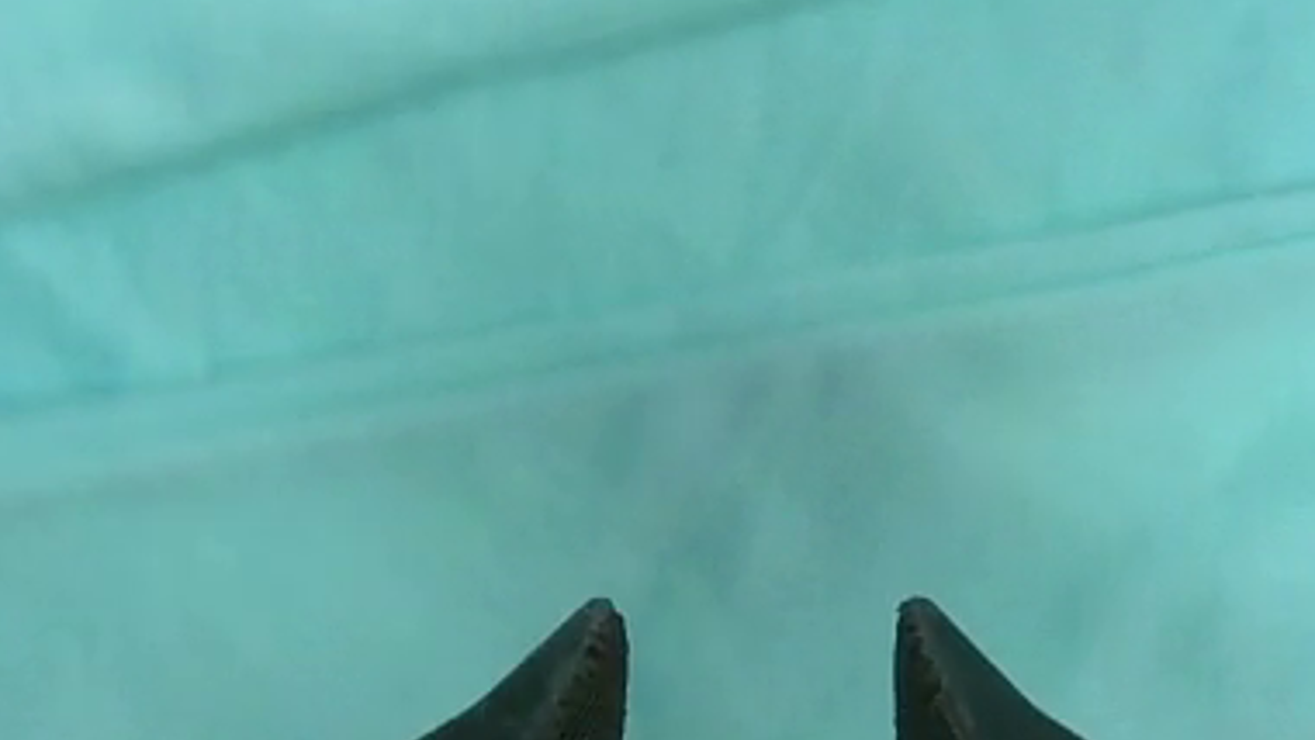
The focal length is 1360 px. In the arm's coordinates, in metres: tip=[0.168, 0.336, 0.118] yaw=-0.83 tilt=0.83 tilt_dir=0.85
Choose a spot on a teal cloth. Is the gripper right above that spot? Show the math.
Teal cloth: pixel (365, 140)
Spot straight below the gripper: (833, 534)
Error right in the image: about -0.087 m
Error up in the image: about 0.073 m
Image right, in the arm's axes = (cos(yaw), sin(yaw)) = (cos(-0.83), sin(-0.83)) = (0.675, -0.738)
Image up, in the arm's axes = (-sin(yaw), cos(yaw)) = (0.738, 0.675)
Move = error right * image right + error up * image up = -0.087 * (0.675, -0.738) + 0.073 * (0.738, 0.675) = (-0.005, 0.113) m
New position = tip + move = (0.168, 0.336) + (-0.005, 0.113) = (0.163, 0.449) m
Distance to move = sqrt((-0.005)^2 + 0.113^2) = 0.113 m
Lined up (within 0.02 m)? 0.113 >= 0.02, so no
